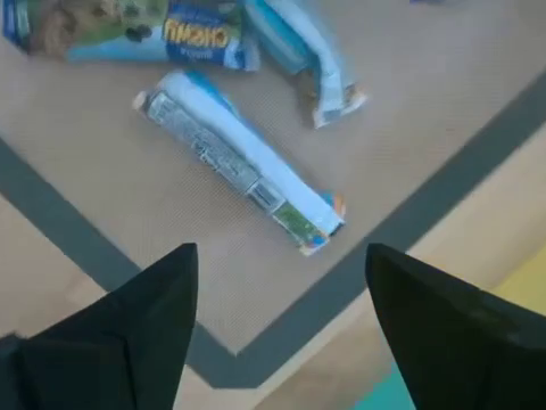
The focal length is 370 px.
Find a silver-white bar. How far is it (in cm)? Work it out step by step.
Location: (237, 163)
Edge pixels: (159, 83), (333, 233)
Size in pixels = √((333 - 159)² + (233 - 83)²) = 230 px
Physical size ≈ 12.9 cm
Distance = focal length · physical size / size in pixels = 370 · 12.9 / 230 = 20.8 cm
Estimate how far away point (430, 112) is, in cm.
22.4
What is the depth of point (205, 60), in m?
0.195
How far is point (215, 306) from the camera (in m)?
0.234
